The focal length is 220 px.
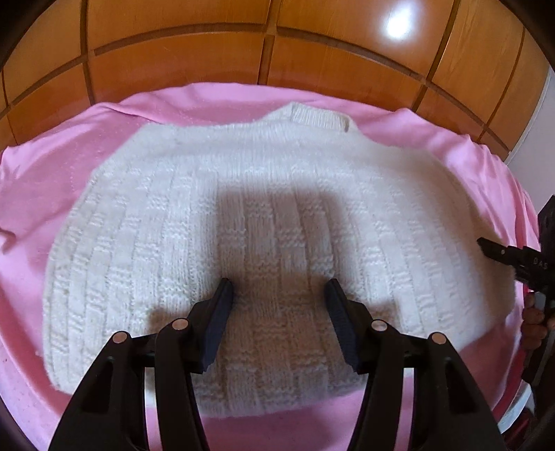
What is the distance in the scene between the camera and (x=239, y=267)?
0.403ft

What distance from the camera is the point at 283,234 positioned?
136 millimetres

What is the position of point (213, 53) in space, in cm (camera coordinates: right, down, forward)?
(-11.9, -32.5, 29.3)

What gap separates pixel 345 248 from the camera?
0.435 ft

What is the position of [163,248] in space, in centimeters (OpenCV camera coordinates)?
(-7.1, 1.4, 12.0)

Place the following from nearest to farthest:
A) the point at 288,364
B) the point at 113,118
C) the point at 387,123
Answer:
1. the point at 288,364
2. the point at 113,118
3. the point at 387,123

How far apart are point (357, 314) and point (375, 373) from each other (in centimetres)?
3.4

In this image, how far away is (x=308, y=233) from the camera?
0.138 m

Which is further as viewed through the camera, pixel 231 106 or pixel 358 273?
pixel 231 106

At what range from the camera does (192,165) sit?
0.542ft

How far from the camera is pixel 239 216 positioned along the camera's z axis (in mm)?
141

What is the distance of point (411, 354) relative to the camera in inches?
2.35

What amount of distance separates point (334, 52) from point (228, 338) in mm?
473

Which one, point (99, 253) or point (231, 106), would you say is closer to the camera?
point (99, 253)

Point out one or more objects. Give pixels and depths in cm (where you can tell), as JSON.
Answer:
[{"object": "small white knitted sweater", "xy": [263, 215], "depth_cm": 14.3}, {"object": "pink sheet", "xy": [44, 180]}]

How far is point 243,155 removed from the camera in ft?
0.583

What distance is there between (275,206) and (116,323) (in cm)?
13.0

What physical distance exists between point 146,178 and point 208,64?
313mm
